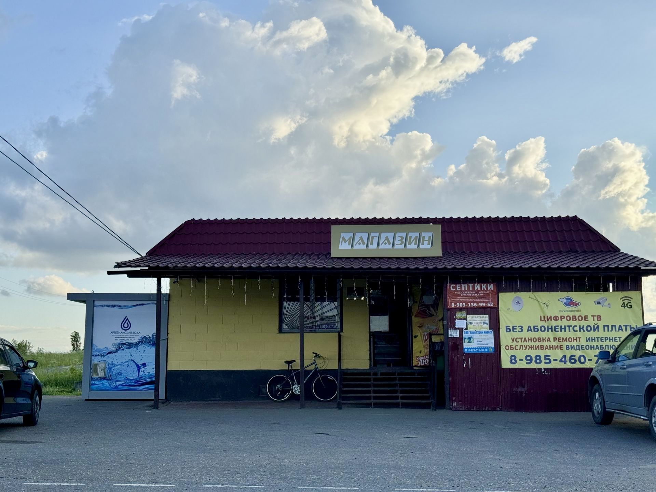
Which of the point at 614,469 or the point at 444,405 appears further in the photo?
the point at 444,405

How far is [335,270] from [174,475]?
25.3ft

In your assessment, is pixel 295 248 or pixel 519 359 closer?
pixel 519 359

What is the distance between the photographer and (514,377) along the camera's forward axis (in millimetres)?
14414

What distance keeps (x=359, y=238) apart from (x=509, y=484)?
31.5 feet

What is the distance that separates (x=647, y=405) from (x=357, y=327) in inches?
309

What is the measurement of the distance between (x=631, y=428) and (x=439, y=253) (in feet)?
19.0

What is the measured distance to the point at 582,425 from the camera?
12.1 metres

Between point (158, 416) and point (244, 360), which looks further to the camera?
point (244, 360)

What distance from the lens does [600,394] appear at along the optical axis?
1201cm

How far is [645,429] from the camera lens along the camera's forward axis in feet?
38.2

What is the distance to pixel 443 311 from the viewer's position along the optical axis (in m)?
14.7

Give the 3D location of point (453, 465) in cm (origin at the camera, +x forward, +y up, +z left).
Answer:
(799, -261, -149)

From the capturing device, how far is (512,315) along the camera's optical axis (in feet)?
47.9

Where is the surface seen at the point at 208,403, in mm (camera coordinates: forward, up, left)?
(15969, -3749, 2847)

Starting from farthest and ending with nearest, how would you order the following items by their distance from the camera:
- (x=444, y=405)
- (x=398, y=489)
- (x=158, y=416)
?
1. (x=444, y=405)
2. (x=158, y=416)
3. (x=398, y=489)

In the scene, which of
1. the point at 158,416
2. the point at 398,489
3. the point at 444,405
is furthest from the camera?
the point at 444,405

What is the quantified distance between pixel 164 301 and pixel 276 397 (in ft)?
12.1

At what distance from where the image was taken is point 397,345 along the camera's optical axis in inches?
675

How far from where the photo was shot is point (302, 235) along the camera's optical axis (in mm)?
17453

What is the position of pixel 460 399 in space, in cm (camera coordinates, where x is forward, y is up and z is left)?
(1437, -328, -283)

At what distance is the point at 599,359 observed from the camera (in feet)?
40.3

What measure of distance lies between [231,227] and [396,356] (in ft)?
18.0
